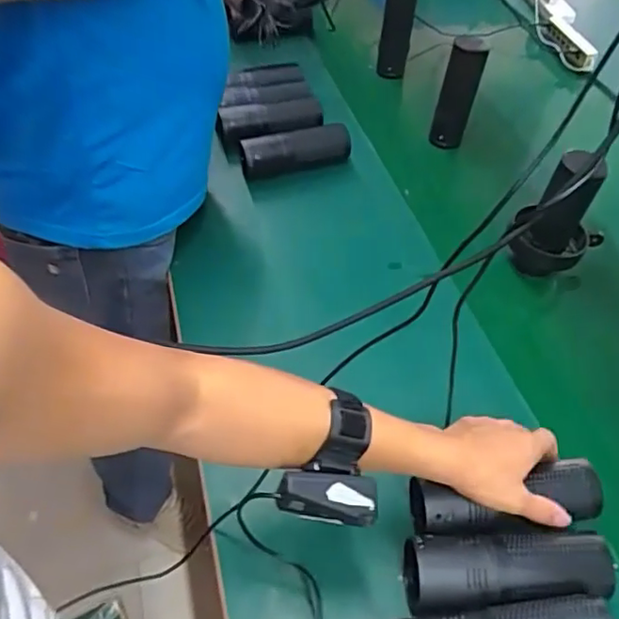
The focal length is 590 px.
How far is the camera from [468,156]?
119.5 centimetres

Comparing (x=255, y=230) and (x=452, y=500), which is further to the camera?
(x=255, y=230)

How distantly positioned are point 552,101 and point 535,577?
3.713ft

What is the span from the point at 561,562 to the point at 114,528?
99.0cm

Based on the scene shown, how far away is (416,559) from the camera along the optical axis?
1.591 ft

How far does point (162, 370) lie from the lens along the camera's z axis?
351mm

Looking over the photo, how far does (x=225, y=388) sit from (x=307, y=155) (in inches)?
23.13

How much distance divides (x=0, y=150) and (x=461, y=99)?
25.39 inches

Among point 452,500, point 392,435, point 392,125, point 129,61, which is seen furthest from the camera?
point 392,125

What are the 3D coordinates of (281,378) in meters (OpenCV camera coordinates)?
(-0.020, 0.050, 0.435)

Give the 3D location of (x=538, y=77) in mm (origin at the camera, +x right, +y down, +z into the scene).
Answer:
(516, -523, 1293)

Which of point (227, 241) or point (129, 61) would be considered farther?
point (227, 241)

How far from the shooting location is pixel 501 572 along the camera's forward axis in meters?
0.472

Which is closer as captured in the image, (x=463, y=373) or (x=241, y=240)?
(x=463, y=373)

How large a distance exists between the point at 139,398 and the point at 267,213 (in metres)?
0.593

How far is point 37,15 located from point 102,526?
1.007 meters

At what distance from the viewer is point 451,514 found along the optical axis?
0.507m

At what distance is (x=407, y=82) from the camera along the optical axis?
1340 millimetres

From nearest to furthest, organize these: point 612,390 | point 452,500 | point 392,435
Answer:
point 392,435 < point 452,500 < point 612,390

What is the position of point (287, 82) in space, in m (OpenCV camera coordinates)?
(-0.037, -0.388, 0.991)

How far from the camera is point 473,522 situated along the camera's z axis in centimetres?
50.7

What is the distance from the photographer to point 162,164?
67.0 cm

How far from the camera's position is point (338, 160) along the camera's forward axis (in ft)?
3.018
